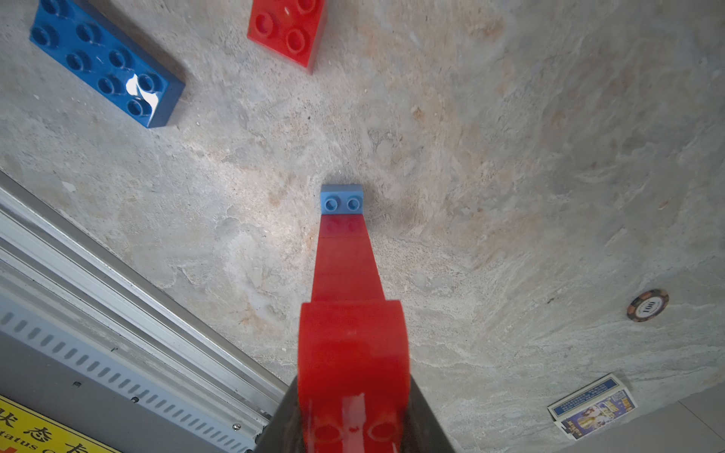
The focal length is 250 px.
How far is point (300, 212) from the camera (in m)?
0.201
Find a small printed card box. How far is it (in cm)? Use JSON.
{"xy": [592, 407], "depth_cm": 32.6}
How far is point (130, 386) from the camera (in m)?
0.271
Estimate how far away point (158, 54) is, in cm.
15.1
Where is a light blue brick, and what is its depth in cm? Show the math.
Pixel: (341, 200)
Edges: (320, 199), (363, 199)
Size in the image = 363 - 320 = 43 px
Real size: about 3.0 cm
Depth = focal length * real size / size in the image = 250 * 3.0 / 43 = 17.4 cm
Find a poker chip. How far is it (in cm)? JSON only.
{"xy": [647, 305], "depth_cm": 27.4}
